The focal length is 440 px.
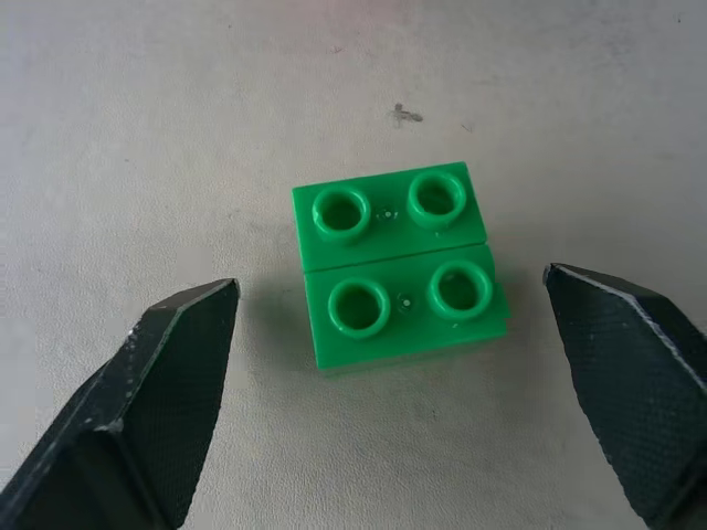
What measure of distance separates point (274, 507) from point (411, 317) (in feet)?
0.170

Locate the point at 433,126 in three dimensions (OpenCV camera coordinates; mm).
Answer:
(23, -40, 124)

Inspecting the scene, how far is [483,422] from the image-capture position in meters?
0.098

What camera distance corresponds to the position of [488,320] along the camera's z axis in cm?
8.6

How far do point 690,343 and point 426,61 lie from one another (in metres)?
0.102

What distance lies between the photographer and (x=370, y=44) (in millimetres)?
131

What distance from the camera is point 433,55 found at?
130mm

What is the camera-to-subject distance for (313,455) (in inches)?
3.80

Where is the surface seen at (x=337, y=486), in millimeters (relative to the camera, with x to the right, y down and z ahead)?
(-4, 48, 95)

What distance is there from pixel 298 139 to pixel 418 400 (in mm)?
76

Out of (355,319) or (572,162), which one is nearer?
(355,319)

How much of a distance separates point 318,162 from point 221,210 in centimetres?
2.9

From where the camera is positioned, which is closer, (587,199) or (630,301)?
(630,301)

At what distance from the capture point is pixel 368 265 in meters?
0.089

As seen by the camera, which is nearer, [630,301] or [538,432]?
[630,301]

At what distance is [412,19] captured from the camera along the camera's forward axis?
0.133 meters

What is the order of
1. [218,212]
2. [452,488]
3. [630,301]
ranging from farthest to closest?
[218,212] → [452,488] → [630,301]

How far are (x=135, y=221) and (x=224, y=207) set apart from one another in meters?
0.024

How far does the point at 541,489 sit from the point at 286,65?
129mm

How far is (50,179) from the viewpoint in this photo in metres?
0.118

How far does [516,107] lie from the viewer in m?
0.126

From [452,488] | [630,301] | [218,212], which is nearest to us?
[630,301]

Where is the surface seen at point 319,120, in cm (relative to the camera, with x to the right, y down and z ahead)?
(-1.0, -4.1, 12.4)
